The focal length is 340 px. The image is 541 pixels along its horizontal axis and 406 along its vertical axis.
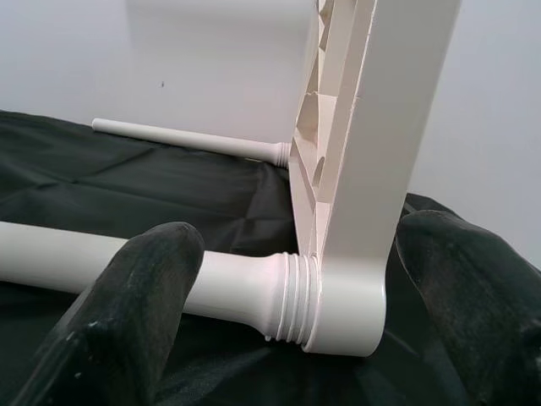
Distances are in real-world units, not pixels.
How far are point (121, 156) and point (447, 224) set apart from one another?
52.5 cm

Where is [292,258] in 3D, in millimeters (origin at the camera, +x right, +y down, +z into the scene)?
(12, 35, 197)

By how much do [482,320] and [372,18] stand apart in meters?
0.12

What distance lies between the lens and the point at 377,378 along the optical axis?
18.7cm

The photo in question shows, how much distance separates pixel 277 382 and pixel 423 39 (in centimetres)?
17.0

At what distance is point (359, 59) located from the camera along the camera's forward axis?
0.17m

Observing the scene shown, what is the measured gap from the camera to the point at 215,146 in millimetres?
577

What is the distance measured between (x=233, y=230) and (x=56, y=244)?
0.17 metres

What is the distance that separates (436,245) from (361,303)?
4.14 inches

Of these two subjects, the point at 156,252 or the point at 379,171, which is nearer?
the point at 156,252

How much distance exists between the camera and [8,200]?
30.6cm

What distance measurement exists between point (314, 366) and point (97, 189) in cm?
32.0

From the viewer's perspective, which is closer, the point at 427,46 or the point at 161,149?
the point at 427,46

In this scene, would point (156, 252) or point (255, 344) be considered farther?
point (255, 344)

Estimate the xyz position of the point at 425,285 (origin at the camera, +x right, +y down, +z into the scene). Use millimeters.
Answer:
(39, 22, 87)

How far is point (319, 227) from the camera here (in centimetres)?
19.5

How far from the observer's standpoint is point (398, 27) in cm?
14.1

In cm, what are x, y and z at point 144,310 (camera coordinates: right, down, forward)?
(-2.3, 2.1, 6.3)

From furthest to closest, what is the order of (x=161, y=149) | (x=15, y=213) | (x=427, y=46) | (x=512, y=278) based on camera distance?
(x=161, y=149) → (x=15, y=213) → (x=427, y=46) → (x=512, y=278)

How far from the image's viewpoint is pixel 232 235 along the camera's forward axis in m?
0.33

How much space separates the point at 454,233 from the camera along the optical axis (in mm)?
78

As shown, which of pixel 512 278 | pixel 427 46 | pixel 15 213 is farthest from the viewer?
pixel 15 213

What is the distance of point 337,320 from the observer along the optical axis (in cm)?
17.5
